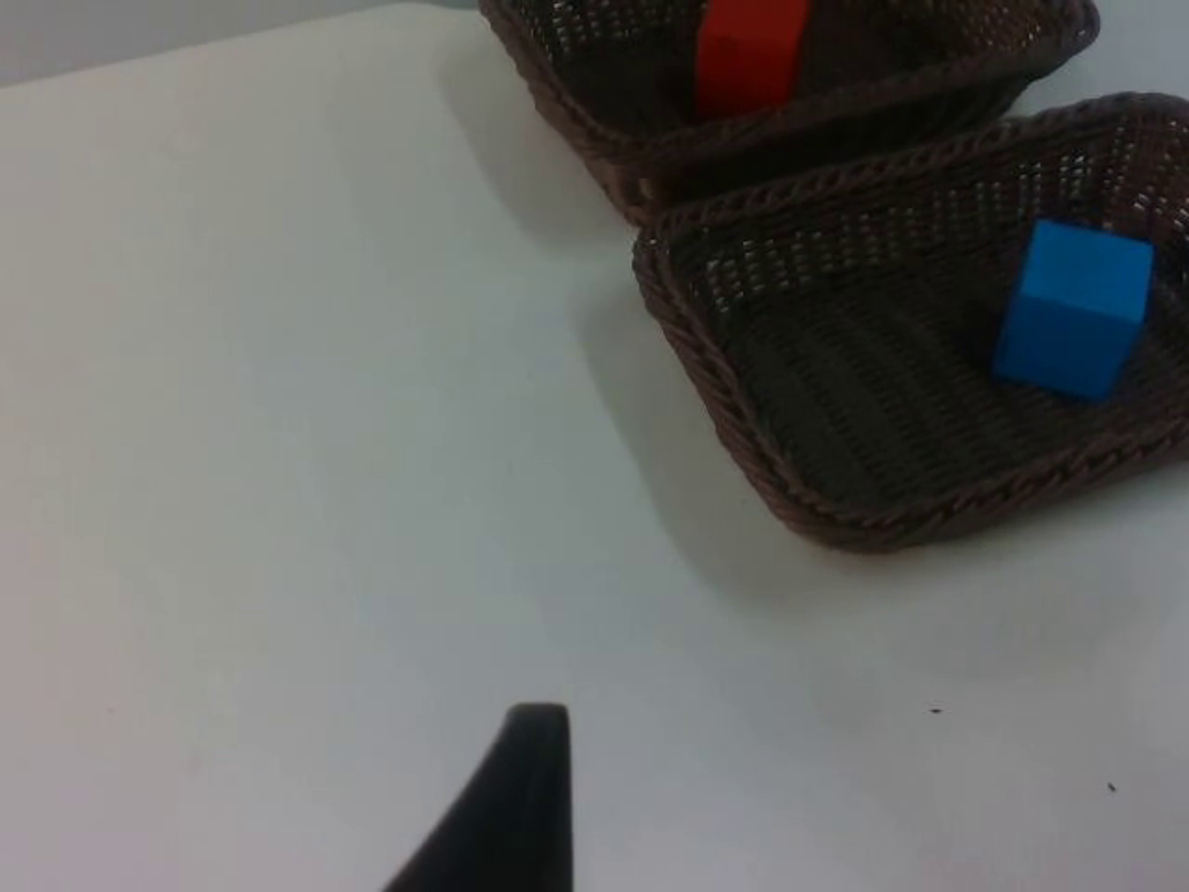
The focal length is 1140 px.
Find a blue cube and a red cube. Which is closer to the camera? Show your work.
Blue cube: pixel (1072, 309), depth ≈ 46.6 cm
Red cube: pixel (749, 51), depth ≈ 57.9 cm
Depths: 46.6 < 57.9
Answer: blue cube
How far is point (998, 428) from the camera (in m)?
0.491
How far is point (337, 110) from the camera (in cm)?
65.7
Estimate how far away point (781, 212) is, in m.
0.516
